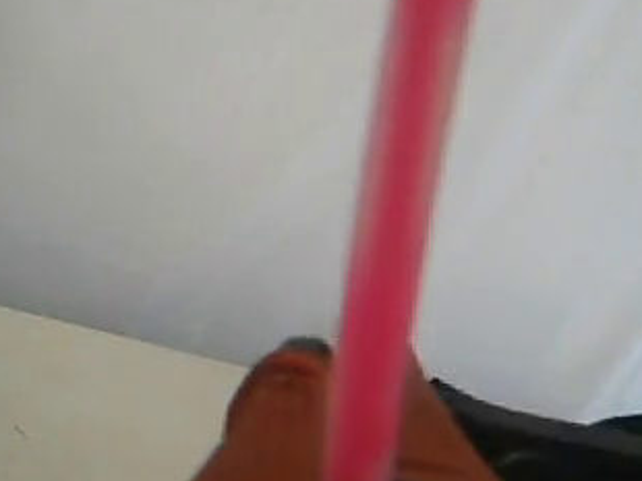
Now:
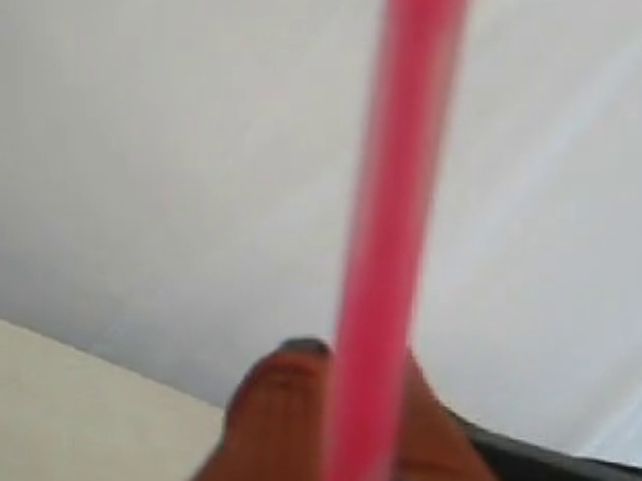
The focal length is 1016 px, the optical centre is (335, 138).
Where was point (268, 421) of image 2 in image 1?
on the gripper
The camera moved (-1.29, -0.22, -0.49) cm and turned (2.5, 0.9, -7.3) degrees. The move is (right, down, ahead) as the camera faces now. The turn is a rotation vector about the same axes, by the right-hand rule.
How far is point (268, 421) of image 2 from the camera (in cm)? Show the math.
In image 1: it moves with the camera, so can't triangulate
Depth by eye ≈ 9.4 cm
